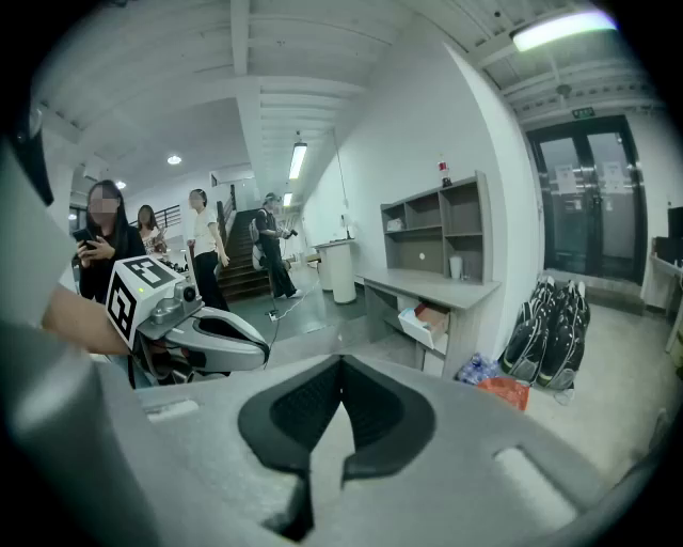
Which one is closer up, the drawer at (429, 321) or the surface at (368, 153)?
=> Comparing how far the drawer at (429, 321) and the surface at (368, 153) are from the camera, the nearer is the drawer at (429, 321).
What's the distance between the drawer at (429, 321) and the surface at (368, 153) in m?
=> distance from the drawer at (429, 321) to the surface at (368, 153) is roughly 1.80 meters
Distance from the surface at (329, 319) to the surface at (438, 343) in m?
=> Measured point to point, the surface at (438, 343) and the surface at (329, 319) are 1.09 meters apart.
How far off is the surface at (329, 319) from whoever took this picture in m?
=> By my estimate, the surface at (329, 319) is 1.62 meters from the camera.
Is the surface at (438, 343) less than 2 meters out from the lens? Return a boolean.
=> True
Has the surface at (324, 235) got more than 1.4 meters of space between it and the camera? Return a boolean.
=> True
